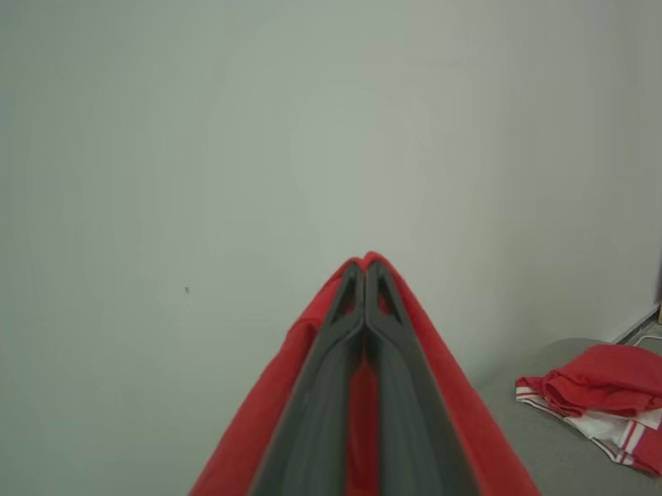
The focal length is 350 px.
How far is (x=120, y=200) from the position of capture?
0.360 meters

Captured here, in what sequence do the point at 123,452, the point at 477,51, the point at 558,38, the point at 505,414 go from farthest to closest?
the point at 558,38
the point at 477,51
the point at 505,414
the point at 123,452

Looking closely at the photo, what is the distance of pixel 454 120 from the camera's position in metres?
0.524

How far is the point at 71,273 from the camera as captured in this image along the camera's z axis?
0.350 meters

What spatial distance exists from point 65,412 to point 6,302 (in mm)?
127

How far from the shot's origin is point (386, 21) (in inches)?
17.53

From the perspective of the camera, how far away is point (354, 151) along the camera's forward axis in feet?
1.517

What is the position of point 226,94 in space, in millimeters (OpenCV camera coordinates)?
(-116, -169, 380)

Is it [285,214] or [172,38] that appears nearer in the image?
[172,38]

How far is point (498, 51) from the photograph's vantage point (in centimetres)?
53.9

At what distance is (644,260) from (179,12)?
123.7 centimetres

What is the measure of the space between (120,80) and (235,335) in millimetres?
301

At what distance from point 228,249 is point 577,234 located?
748 millimetres

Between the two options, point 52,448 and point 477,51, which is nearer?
point 52,448

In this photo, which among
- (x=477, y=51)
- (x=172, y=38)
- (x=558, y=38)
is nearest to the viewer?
(x=172, y=38)

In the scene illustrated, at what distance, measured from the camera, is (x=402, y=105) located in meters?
0.478

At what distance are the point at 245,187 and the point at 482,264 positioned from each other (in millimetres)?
439

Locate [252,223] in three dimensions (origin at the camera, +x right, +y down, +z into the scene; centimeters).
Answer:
(-9.5, -3.0, 42.1)

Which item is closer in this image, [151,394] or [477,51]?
[151,394]

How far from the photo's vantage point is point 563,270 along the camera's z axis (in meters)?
0.732

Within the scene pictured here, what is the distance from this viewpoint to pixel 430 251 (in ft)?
1.815

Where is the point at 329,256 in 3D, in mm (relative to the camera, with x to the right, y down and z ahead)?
(-3, 11, 474)

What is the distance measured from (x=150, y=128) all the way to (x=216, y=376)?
29.3cm
